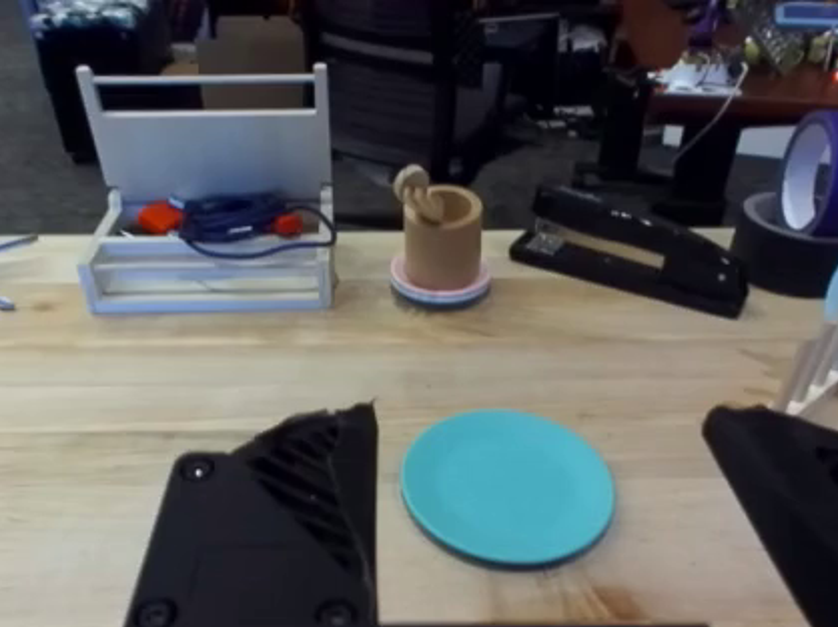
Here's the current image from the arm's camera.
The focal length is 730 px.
Question: From this photo, how wide is the teal plate at <506, 479>? Roughly is fine.
Answer: about 11 centimetres

Question: how far away is the teal plate at <506, 479> from the camera in this shot
Roughly is fine.
Answer: about 40 centimetres

